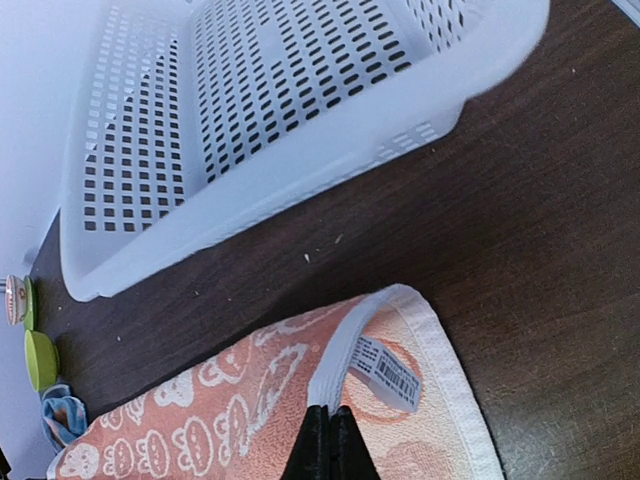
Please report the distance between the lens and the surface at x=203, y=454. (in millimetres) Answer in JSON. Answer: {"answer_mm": 199}
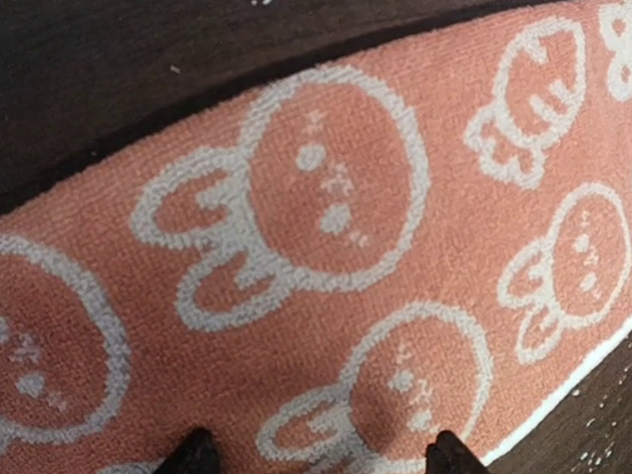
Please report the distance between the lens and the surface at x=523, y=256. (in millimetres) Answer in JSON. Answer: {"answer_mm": 113}
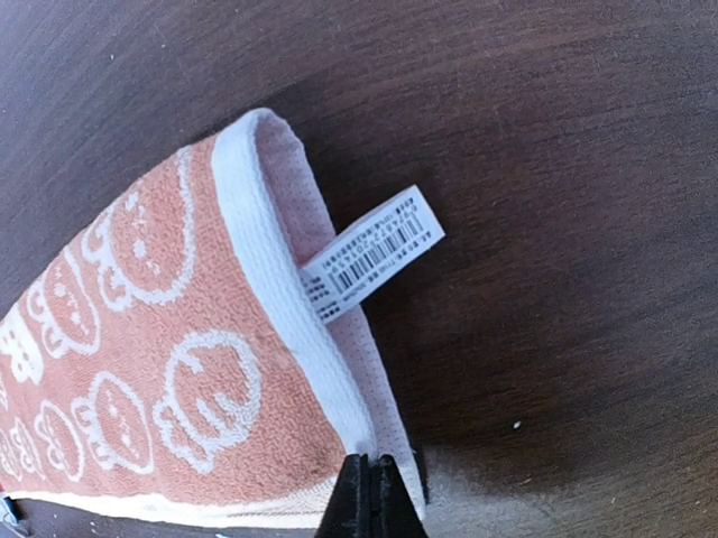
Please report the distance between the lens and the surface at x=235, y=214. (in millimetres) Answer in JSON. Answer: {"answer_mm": 86}
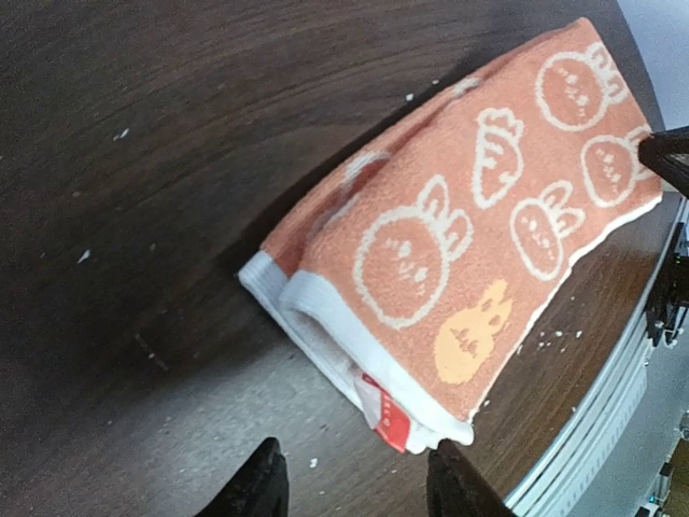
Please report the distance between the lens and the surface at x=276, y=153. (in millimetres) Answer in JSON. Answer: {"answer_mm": 138}
